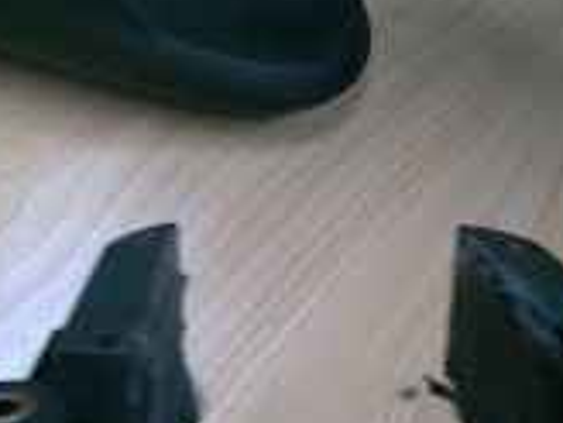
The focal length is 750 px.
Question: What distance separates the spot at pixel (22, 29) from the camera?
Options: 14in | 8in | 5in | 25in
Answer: 8in

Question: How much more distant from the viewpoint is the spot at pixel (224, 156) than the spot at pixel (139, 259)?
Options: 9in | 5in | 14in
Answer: 5in

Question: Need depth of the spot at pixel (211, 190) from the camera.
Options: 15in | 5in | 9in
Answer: 9in

